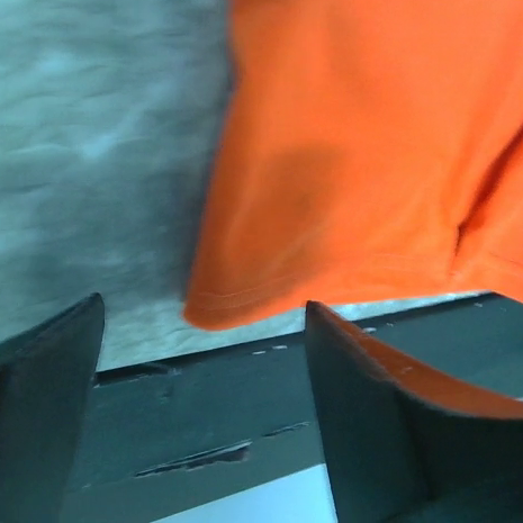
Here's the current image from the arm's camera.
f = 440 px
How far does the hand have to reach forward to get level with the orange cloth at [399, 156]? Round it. 5 cm.
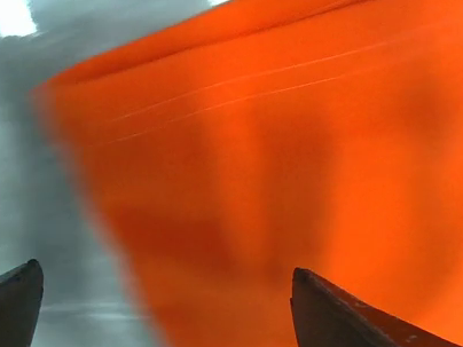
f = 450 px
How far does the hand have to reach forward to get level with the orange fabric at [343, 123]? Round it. 3 cm.
